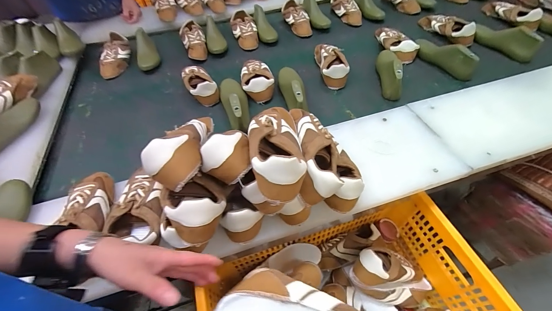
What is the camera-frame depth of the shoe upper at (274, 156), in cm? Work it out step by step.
Edges: (263, 110), (290, 201)
Actual size parallel to the image plane ≈ 16.6 cm
Size in pixels = √((290 − 263)² + (201 − 110)²) = 95 px
Focal length ≈ 240 px
Distance from the camera = focal length × actual size ÷ size in pixels = 240 × 16.6 ÷ 95 = 41.9 cm
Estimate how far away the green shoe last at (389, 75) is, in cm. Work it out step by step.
Edges: (389, 50), (389, 100)
Actual size parallel to the image plane ≈ 16.9 cm
Size in pixels = 100 − 50 = 50 px
Distance from the camera = focal length × actual size ÷ size in pixels = 240 × 16.9 ÷ 50 = 81.1 cm
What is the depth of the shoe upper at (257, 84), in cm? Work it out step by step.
Edges: (257, 59), (257, 103)
Actual size parallel to the image plane ≈ 15.1 cm
Size in pixels = 103 − 59 = 44 px
Distance from the camera = focal length × actual size ÷ size in pixels = 240 × 15.1 ÷ 44 = 82.4 cm
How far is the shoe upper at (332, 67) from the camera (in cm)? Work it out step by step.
Edges: (324, 43), (342, 88)
Actual size parallel to the image plane ≈ 17.4 cm
Size in pixels = √((342 − 324)² + (88 − 43)²) = 48 px
Distance from the camera = focal length × actual size ÷ size in pixels = 240 × 17.4 ÷ 48 = 87.0 cm
